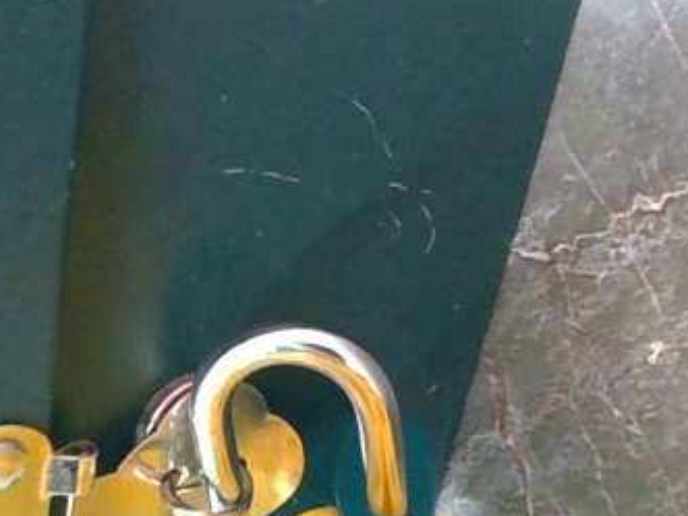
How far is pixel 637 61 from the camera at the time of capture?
0.091 meters

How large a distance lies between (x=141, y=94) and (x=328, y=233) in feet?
0.085

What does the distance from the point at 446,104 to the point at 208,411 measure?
0.041 meters

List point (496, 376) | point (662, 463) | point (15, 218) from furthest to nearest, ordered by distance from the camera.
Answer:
point (496, 376), point (662, 463), point (15, 218)

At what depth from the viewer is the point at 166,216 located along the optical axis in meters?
0.075

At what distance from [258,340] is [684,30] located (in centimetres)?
5.7

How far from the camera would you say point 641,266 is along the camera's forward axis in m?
0.092

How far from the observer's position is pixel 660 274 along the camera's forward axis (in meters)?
0.090

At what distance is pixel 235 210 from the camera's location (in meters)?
0.079

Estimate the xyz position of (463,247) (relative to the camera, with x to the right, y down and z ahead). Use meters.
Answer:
(0.015, -0.001, 0.101)

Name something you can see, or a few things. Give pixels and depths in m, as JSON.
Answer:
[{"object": "tiny teal padlock", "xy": [367, 492], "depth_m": 0.088}, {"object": "hasp", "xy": [50, 514], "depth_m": 0.079}]

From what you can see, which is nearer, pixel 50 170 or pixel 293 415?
pixel 50 170

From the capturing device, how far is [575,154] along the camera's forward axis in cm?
9.9

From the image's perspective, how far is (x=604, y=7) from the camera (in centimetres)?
9.4

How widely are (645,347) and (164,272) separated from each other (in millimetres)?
54

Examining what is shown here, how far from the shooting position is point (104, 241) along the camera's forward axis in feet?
0.237

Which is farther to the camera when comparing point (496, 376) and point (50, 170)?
point (496, 376)

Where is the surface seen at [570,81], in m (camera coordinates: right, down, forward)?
(0.028, -0.022, 0.099)
